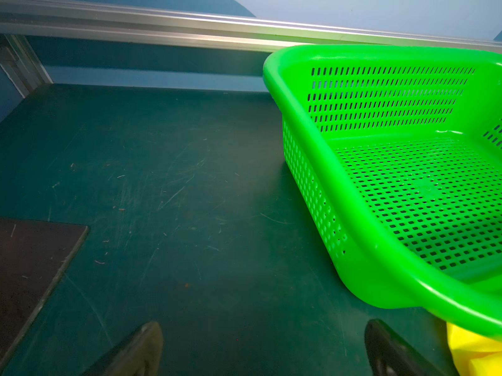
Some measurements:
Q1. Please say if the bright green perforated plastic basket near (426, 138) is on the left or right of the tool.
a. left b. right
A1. b.

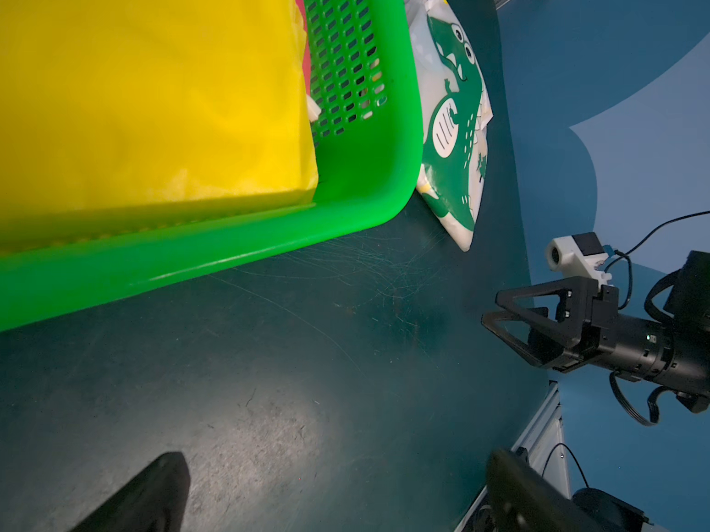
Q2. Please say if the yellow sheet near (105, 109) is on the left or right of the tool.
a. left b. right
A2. a.

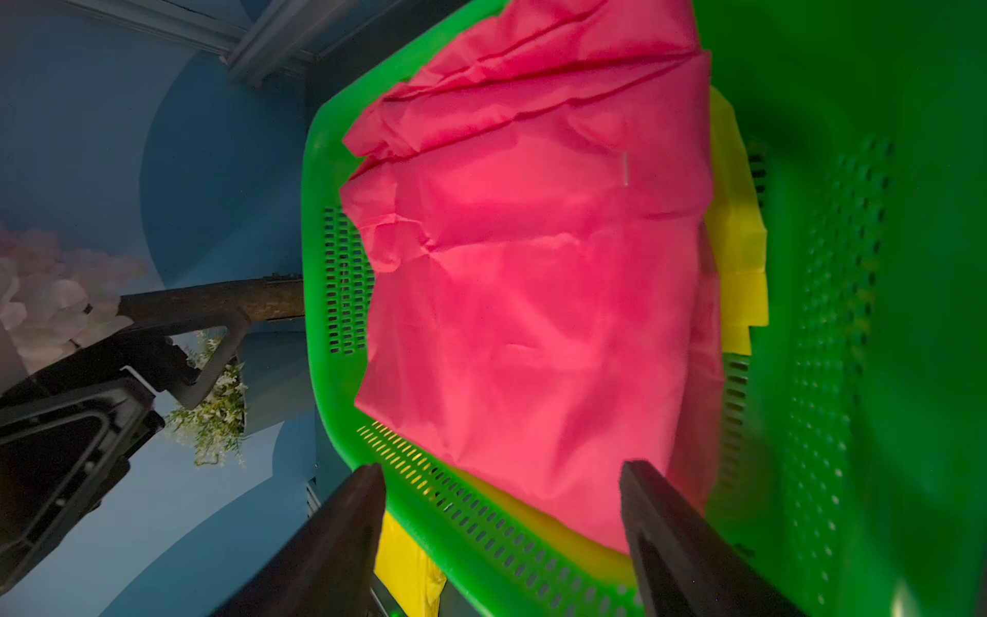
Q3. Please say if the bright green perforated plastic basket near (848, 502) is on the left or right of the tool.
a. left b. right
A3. b.

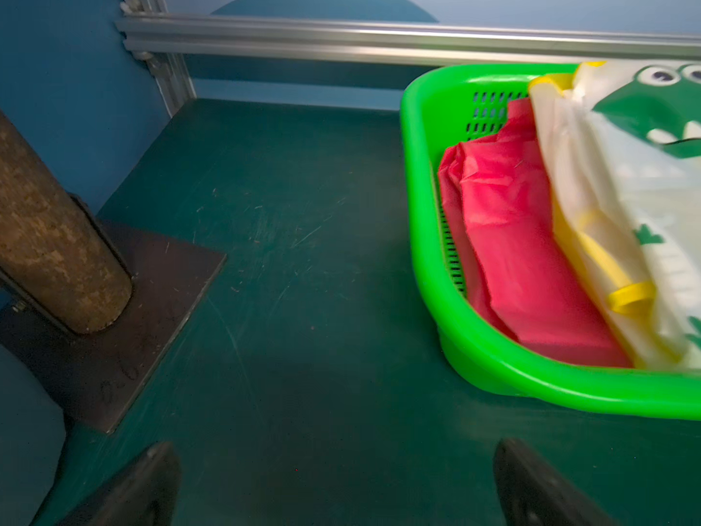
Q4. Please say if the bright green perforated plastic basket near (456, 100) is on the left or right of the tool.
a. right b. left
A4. a.

